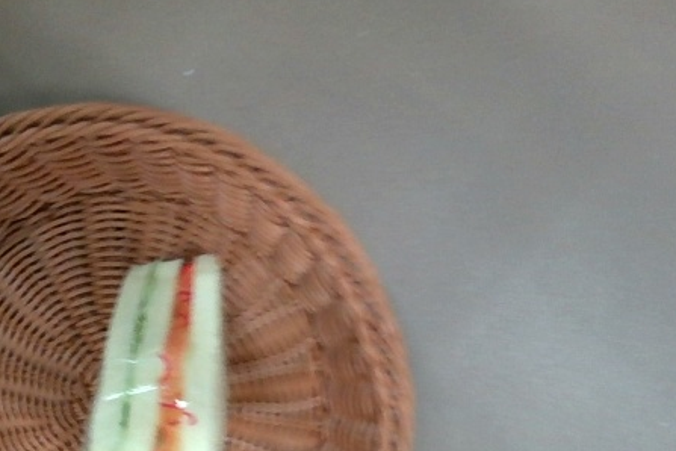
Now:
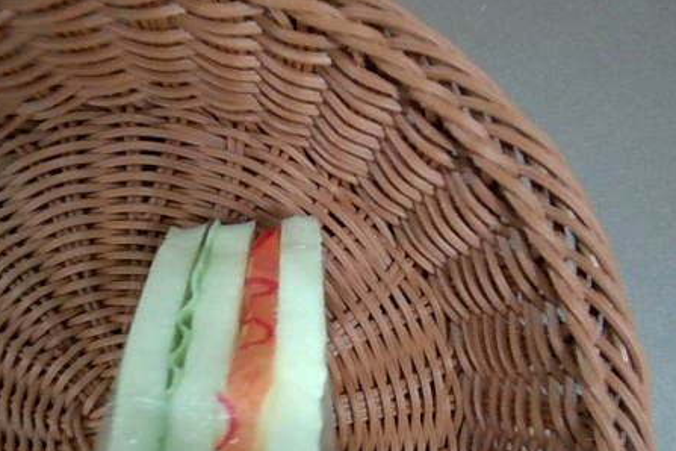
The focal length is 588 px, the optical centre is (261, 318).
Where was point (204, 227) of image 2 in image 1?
[152, 264]
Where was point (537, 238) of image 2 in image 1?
[330, 265]
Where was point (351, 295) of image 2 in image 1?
[247, 300]
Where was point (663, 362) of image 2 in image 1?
[448, 336]
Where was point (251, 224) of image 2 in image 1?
[180, 261]
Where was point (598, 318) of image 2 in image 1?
[371, 309]
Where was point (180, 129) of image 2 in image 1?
[137, 204]
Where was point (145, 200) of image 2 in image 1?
[118, 248]
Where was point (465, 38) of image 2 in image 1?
[307, 142]
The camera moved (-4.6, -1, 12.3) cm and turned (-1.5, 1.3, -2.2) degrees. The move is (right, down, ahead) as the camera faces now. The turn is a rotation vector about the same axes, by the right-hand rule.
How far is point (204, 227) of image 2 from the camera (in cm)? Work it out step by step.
Match in image 1: (152, 264)
Lens distortion: small
Corrected for the turn = (152, 264) rotated by (1.5, -1.3, 2.2) degrees = (140, 244)
Shift in x = 140 - 204 = -64 px
Pixels from centre = 140 - 261 = -121 px
Depth = (focal length * move right - pixels from centre * move ahead) / shift = (588 * (-4.6) - (-121) * 12.3) / (-64) = (-2704.8 - (-1488.3)) / (-64) = -1216.5 / (-64) = 19.0 cm
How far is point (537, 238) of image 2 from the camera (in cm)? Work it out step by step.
Match in image 1: (330, 265)
Lens distortion: small
Corrected for the turn = (330, 265) rotated by (1.5, -1.3, 2.2) degrees = (319, 252)
Shift in x = 319 - 537 = -218 px
Pixels from centre = 319 - 261 = 58 px
Depth = (focal length * move right - pixels from centre * move ahead) / shift = (588 * (-4.6) - 58 * 12.3) / (-218) = (-2704.8 - 713.4) / (-218) = -3418.2 / (-218) = 15.7 cm
